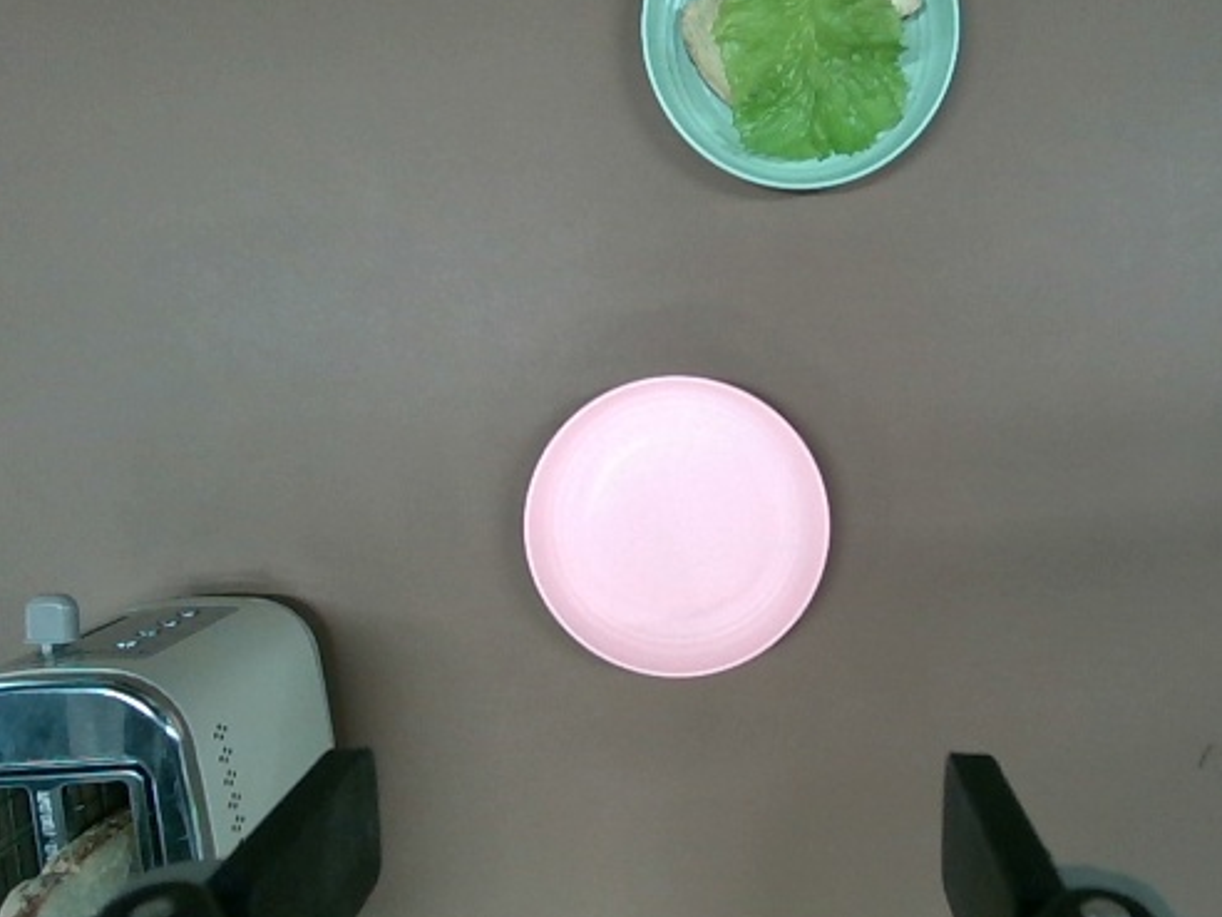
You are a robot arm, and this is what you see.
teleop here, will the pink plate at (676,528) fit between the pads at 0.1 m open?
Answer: No
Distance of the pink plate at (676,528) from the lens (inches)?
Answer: Around 25.2 in
